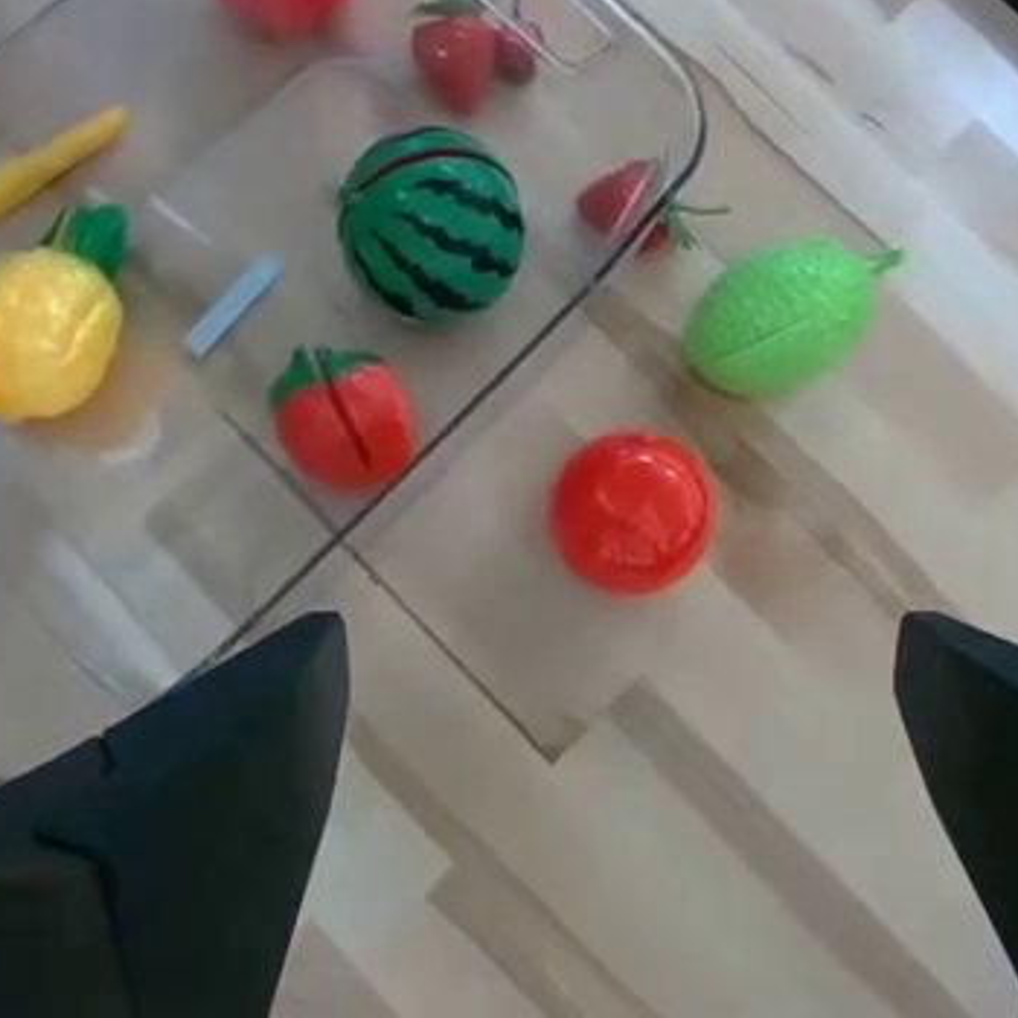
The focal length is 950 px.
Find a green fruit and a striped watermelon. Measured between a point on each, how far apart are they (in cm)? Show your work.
Green fruit: at (780, 321), depth: about 31.4 cm
Striped watermelon: at (431, 222), depth: about 29.6 cm
Difference across the image: about 11.6 cm
Depth difference = 31.4 - 29.6 = 1.8 cm
Total distance = sqrt(difference across the image^2 + depth difference^2) = sqrt(11.6^2 + 1.8^2) = 11.7 cm
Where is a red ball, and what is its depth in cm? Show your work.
Location: (632, 493)
Edge pixels: (551, 513), (714, 513)
Span in pixels = 714 - 551 = 163 px
Physical span: about 5.2 cm
Distance = focal length * physical span / span in pixels = 950 * 5.2 / 163 = 30.3 cm
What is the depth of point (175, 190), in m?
0.345
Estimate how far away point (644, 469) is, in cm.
29.9
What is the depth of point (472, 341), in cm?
34.5
